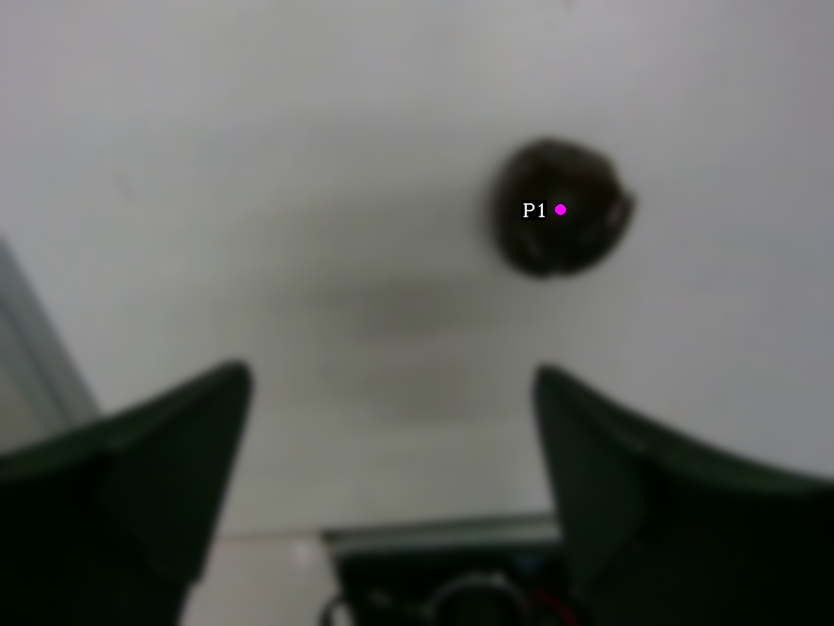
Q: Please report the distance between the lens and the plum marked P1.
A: ~20cm
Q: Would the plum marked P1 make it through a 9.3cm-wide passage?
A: Yes
